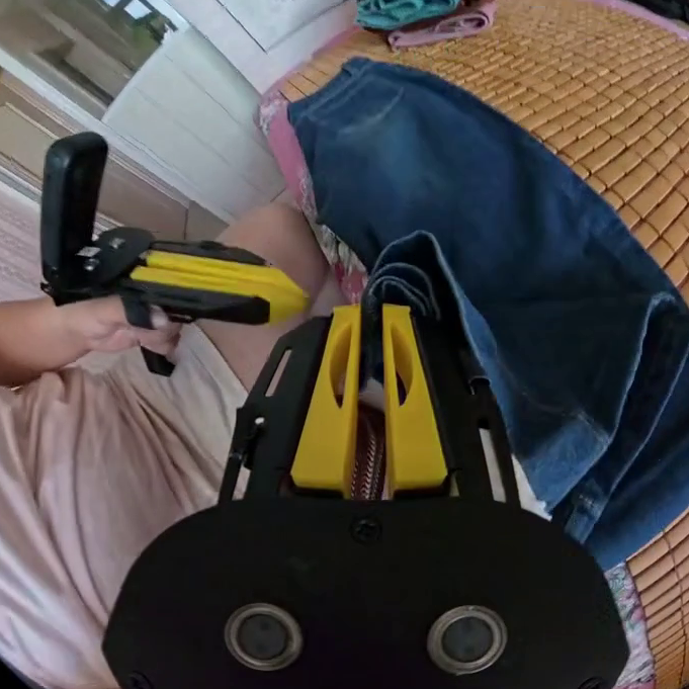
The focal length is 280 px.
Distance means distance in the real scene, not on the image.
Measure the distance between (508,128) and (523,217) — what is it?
14.0cm

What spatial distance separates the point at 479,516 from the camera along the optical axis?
4.8 cm

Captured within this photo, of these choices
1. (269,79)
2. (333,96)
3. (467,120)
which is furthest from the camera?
(269,79)

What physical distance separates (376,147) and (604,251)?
0.322 metres

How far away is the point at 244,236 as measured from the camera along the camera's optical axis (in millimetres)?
388

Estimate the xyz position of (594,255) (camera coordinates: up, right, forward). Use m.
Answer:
(0.076, 0.232, 0.190)

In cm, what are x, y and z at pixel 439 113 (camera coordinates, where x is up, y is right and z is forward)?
(32.9, 13.3, 30.5)

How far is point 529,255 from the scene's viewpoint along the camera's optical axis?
0.227 meters

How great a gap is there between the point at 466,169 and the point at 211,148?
133.7 centimetres

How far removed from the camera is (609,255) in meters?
0.181

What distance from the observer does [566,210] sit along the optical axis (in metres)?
0.208

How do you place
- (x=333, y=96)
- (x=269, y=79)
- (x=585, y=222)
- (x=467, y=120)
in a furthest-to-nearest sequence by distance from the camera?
(x=269, y=79) > (x=333, y=96) > (x=467, y=120) > (x=585, y=222)

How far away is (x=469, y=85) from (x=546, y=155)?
0.824ft

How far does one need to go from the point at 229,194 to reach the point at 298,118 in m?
1.059

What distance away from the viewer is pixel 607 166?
0.198 m

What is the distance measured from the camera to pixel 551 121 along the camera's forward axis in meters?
0.241

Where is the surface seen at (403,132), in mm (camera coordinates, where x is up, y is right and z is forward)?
(302, 80, 326)

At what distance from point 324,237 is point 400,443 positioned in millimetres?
408

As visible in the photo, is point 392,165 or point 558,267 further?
point 392,165

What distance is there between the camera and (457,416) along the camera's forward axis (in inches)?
2.87

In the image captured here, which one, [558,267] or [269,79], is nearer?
[558,267]

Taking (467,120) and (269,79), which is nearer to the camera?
(467,120)

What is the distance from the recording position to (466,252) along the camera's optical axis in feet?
0.863
